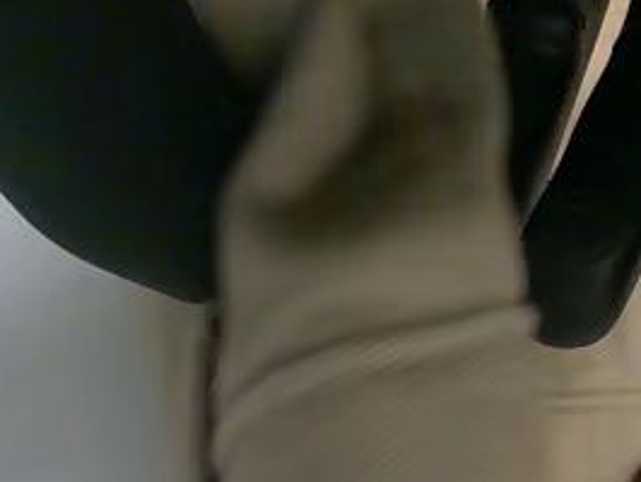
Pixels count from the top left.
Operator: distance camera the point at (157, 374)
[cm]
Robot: 16.1 cm
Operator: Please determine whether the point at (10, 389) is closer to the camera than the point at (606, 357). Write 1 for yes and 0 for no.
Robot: 1
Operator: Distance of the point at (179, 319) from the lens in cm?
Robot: 16.5 cm
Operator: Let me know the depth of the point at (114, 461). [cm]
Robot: 15.3 cm
